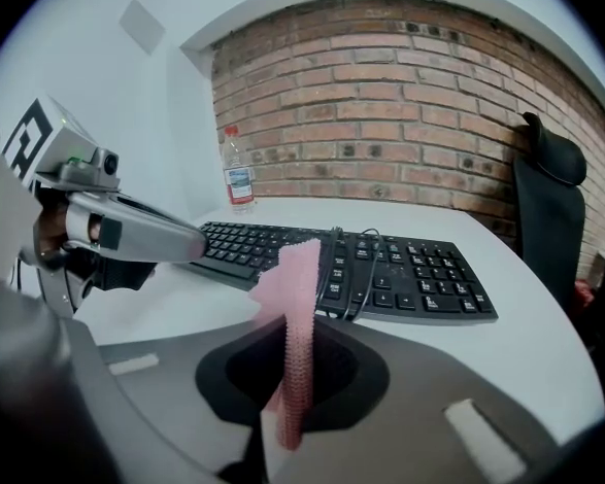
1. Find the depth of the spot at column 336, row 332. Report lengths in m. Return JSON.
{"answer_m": 0.076}
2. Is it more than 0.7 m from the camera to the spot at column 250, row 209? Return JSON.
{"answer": false}
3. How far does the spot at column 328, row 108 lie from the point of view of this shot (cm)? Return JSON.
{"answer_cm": 37.0}
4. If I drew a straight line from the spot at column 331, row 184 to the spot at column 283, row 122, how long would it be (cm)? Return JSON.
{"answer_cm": 26.1}
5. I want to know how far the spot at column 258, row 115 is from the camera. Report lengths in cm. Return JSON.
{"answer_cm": 43.9}
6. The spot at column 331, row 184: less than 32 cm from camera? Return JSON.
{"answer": false}
